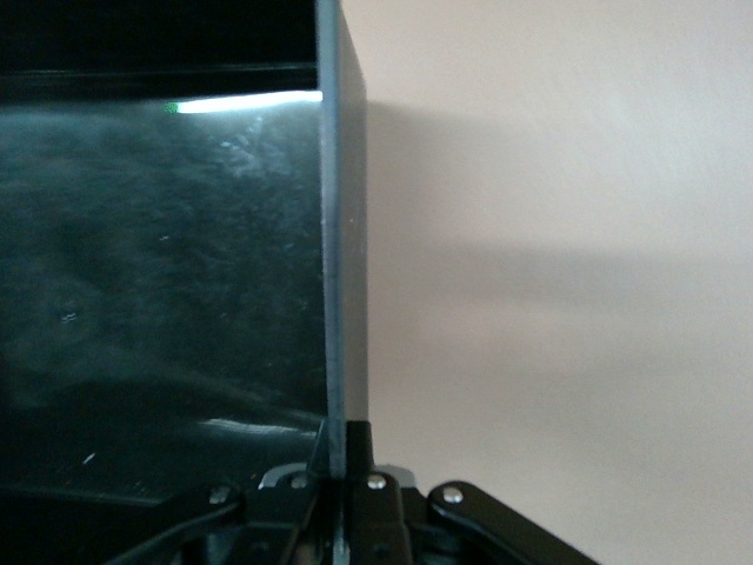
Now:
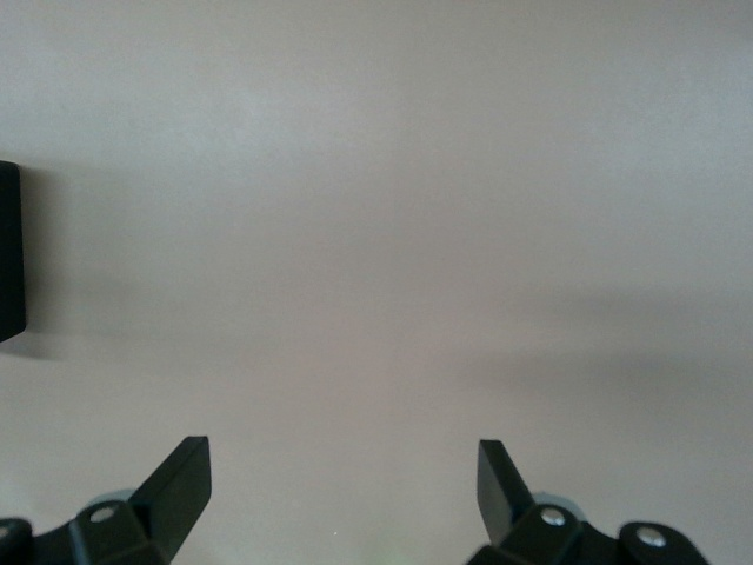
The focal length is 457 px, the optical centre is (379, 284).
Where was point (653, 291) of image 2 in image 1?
[688, 430]
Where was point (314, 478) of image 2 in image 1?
out of view
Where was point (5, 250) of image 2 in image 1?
out of view
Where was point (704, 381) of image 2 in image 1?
out of view
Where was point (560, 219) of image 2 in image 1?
[544, 297]
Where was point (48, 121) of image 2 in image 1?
out of view
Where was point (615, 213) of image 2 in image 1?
[643, 293]
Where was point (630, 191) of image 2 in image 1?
[673, 254]
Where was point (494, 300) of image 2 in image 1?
[411, 436]
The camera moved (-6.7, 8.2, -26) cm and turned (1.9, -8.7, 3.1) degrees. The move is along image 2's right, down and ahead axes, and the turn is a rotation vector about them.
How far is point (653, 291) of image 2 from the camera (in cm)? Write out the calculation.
Match in image 1: (688, 430)
Lens distortion: small
Without the rotation = (688, 430) rotated by (-1.9, 8.7, -3.1) degrees = (816, 446)
Shift in x = 816 - 653 = 163 px
Pixels from centre = 816 - 379 = 437 px
Depth = (focal length * move right - pixels from centre * move ahead) / shift = (457 * (-6.7) - 437 * (-26)) / 163 = (-3061.9 - (-11362)) / 163 = 8300.1 / 163 = 50.9 cm
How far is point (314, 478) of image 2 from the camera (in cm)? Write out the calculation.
Match in image 1: out of view, so can't triangulate
Depth by eye ~ 60.3 cm
